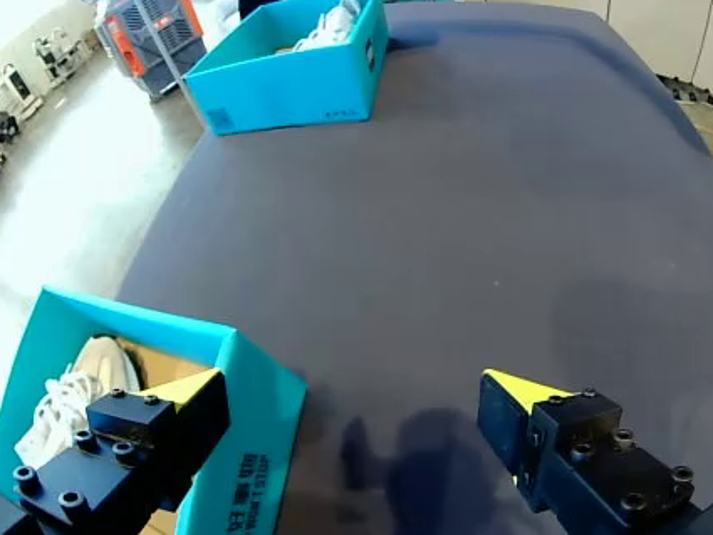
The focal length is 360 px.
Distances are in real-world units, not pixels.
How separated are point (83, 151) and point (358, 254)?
3764mm

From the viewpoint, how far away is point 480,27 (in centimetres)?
67.9

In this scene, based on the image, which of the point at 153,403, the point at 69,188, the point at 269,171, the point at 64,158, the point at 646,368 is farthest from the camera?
the point at 64,158

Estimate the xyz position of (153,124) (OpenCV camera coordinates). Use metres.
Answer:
(-1.741, -1.186, 2.493)

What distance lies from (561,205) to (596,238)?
6.3 cm

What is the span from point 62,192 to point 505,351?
11.705 feet

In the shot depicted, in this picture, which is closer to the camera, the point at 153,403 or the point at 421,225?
the point at 153,403

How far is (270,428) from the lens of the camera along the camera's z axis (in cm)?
26.3

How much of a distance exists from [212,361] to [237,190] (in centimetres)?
28.5

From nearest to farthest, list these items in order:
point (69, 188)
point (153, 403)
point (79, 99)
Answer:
1. point (153, 403)
2. point (69, 188)
3. point (79, 99)

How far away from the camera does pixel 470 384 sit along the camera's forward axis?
1.001 feet

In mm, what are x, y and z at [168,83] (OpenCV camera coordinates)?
(-1771, -1694, 2654)

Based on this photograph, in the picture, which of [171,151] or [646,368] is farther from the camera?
[171,151]

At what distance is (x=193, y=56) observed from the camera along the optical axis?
260.1 centimetres

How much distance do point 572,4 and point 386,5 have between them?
159.8 centimetres

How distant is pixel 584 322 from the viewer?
0.31 meters

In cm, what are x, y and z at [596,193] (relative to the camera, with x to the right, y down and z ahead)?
(31.5, -9.1, 38.0)

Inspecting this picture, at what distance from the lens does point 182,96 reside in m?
2.65

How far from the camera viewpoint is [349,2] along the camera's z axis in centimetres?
60.7

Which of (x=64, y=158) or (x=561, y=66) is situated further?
(x=64, y=158)

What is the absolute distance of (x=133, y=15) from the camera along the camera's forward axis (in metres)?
1.95

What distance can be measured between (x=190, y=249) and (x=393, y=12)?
2.768ft

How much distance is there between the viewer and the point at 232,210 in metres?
0.49
